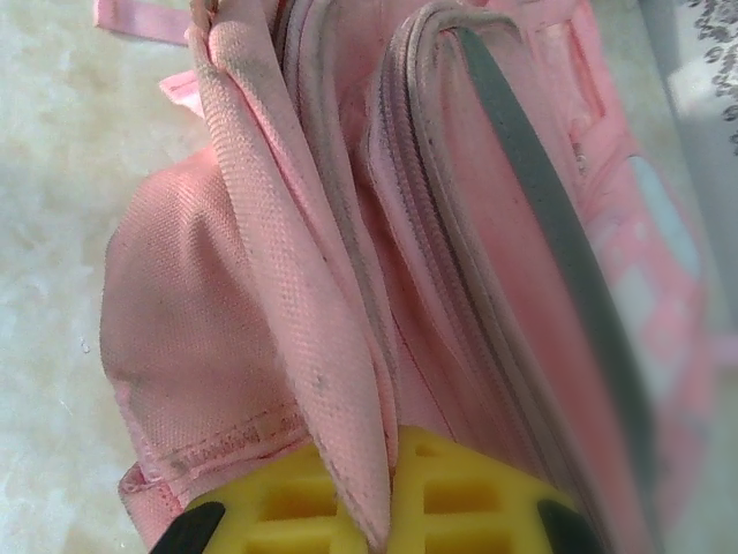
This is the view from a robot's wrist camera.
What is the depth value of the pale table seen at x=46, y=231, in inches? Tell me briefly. Depth: 10.0 inches.
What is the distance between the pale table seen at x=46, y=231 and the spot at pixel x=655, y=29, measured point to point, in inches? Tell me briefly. Around 22.6 inches.
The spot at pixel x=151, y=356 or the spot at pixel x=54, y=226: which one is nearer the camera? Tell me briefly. The spot at pixel x=151, y=356, it seems.
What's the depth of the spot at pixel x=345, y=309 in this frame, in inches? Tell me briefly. 2.9 inches from the camera.
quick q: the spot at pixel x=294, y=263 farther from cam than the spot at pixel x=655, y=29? No
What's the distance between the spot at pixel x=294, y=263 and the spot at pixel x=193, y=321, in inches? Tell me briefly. Roughly 1.6 inches in a straight line.
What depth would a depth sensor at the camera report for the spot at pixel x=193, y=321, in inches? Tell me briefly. Close to 4.0 inches.
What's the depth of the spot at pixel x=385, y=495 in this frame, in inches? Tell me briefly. The depth is 2.5 inches.
